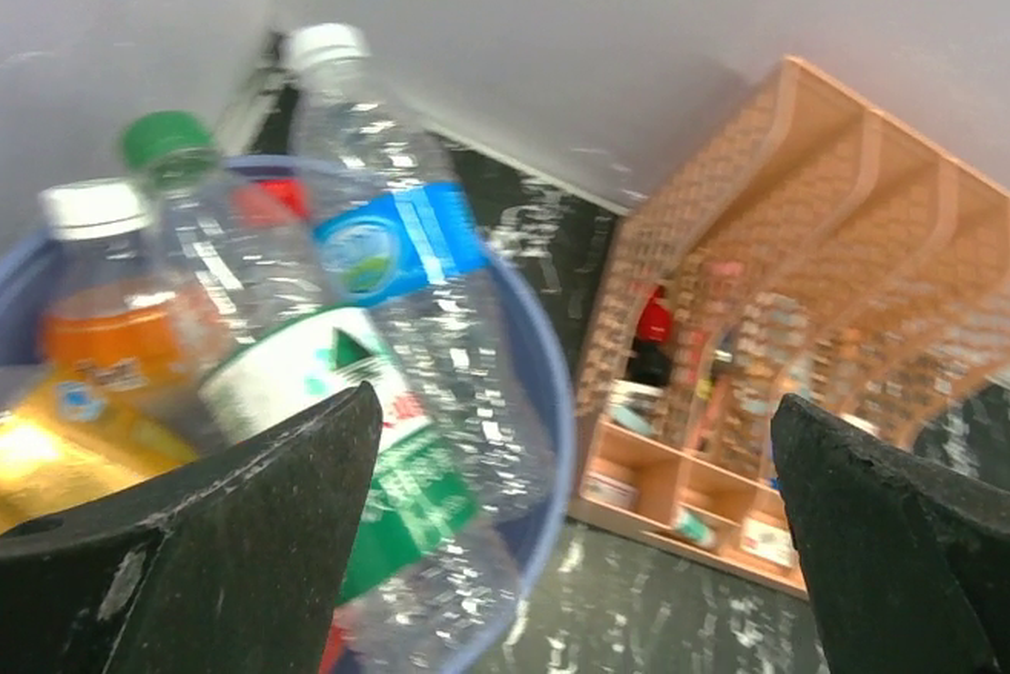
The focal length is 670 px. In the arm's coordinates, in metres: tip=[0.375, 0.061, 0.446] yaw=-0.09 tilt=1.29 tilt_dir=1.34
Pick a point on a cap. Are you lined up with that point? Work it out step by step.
Cap: at (92, 209)
Spot straight below the gripper: (451, 462)
Error right in the picture: about -0.131 m
Error up in the picture: about 0.082 m
Picture right, in the arm's axes = (cos(yaw), sin(yaw)) = (cos(-0.09), sin(-0.09)) = (0.996, -0.090)
Picture up, in the arm's axes = (-sin(yaw), cos(yaw)) = (0.090, 0.996)
Move = error right * picture right + error up * picture up = -0.131 * (0.996, -0.090) + 0.082 * (0.090, 0.996) = (-0.123, 0.093) m
Target = tip + move = (0.375, 0.061) + (-0.123, 0.093) = (0.252, 0.154) m
Distance to move = sqrt((-0.123)^2 + 0.093^2) = 0.154 m
Lined up (within 0.02 m)? 0.154 >= 0.02, so no
